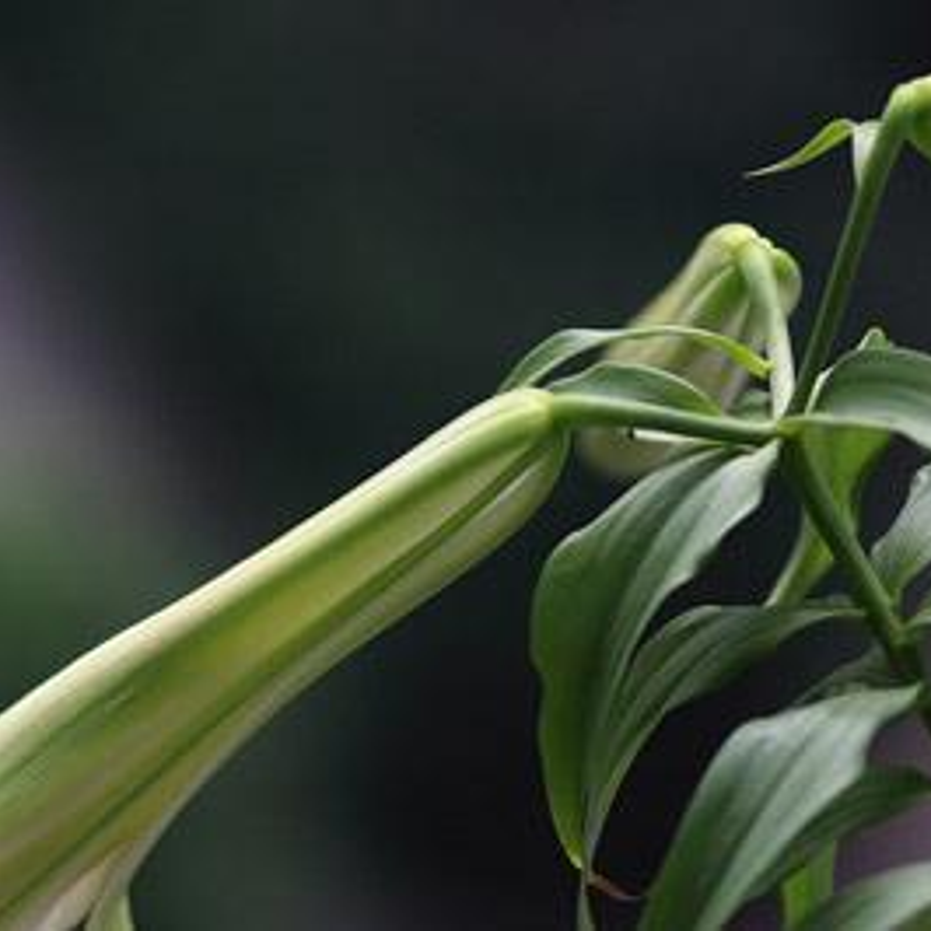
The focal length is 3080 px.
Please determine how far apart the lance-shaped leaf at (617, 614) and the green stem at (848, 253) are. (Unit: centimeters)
7.2
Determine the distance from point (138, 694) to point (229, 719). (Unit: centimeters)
1.8
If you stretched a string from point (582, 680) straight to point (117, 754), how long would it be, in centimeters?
8.0
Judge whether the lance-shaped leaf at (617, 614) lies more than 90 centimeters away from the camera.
nope
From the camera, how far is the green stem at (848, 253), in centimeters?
51.5
